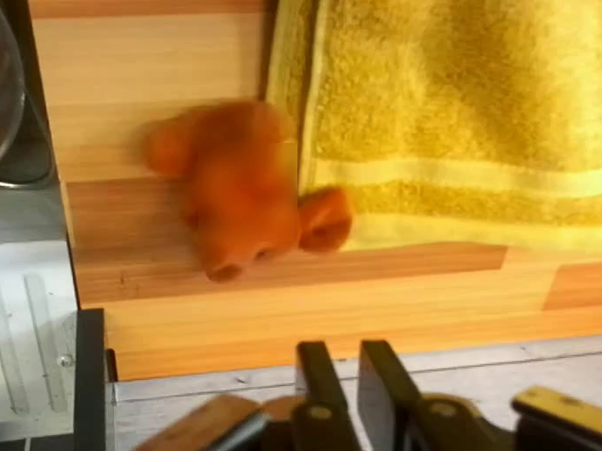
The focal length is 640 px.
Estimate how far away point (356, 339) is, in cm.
32.1
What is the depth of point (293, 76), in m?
0.230
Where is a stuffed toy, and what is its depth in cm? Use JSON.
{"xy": [218, 147], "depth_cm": 23.4}
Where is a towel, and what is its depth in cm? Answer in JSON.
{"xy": [504, 117], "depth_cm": 24.1}
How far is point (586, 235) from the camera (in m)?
0.276
